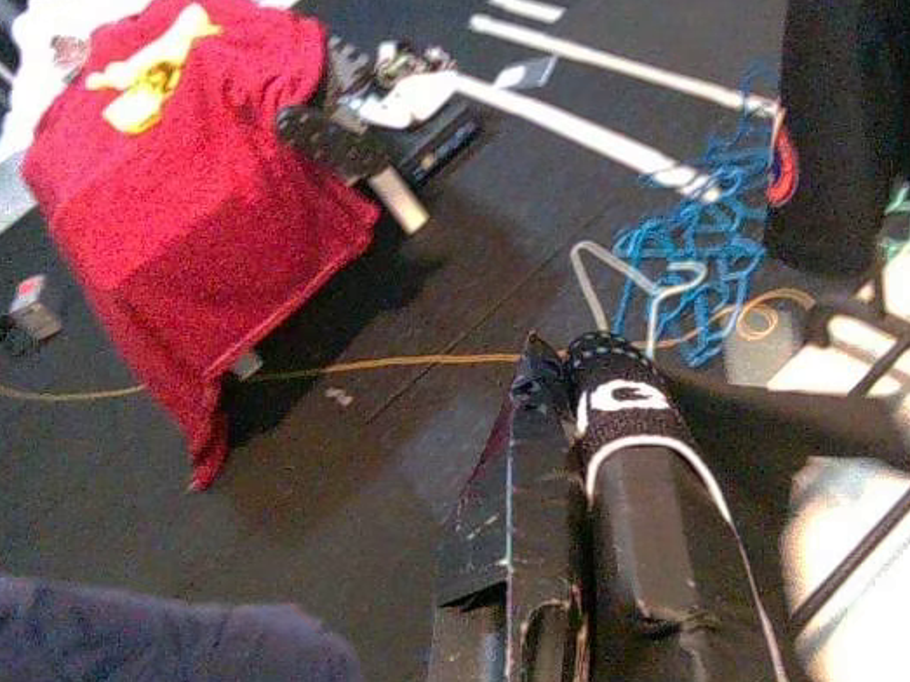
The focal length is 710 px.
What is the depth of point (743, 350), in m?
0.951
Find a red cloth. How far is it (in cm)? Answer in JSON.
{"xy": [194, 225], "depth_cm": 101.5}
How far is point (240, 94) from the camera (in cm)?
103.0
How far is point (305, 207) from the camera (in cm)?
107.2
